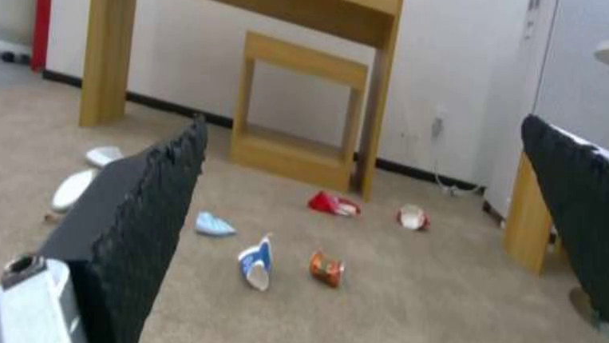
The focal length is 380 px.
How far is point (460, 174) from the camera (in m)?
2.503
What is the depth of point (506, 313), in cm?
121.8
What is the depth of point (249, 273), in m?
0.967
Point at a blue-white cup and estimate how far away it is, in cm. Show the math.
Location: (255, 259)
Edges: (239, 265), (271, 262)
Apparent size = √((271 - 239)² + (265 - 262)²) = 32 px
Actual size ≈ 8.5 cm
Depth = focal length × actual size / apparent size = 380 × 8.5 / 32 = 100.9 cm
